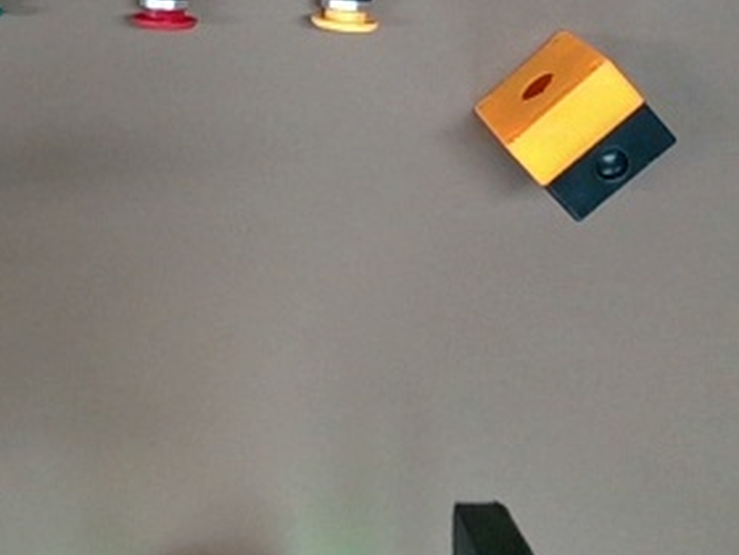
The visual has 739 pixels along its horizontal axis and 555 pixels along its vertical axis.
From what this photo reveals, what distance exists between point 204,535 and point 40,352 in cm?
18.6

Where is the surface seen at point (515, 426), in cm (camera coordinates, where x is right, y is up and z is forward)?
(9.8, -10.1, 74.7)

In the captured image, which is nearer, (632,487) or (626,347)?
(626,347)

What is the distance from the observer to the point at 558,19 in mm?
619

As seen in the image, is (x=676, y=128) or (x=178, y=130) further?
(x=676, y=128)

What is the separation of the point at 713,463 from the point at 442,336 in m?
0.23

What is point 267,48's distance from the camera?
0.60 m

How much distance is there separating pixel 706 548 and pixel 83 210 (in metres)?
0.52

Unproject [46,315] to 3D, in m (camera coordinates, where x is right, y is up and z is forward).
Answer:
(-0.211, -0.026, 0.654)

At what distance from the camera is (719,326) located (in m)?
0.73

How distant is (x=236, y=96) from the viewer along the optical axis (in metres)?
0.61

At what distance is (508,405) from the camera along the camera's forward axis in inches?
29.05

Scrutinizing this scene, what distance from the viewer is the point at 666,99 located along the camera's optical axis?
65.3 cm

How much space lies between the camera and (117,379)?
0.68m

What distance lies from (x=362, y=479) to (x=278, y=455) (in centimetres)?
6.3

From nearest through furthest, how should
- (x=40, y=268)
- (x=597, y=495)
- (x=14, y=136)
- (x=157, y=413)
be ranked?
(x=14, y=136) → (x=40, y=268) → (x=157, y=413) → (x=597, y=495)

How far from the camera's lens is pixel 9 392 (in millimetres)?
676

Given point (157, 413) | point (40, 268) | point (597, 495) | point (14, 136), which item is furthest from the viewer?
point (597, 495)

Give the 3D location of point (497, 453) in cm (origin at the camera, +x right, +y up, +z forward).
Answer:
(8.6, -12.1, 75.5)

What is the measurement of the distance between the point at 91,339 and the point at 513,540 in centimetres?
56.1

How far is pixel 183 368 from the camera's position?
68.7 centimetres

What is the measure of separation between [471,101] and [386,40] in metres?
0.07

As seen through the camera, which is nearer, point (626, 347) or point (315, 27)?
point (315, 27)
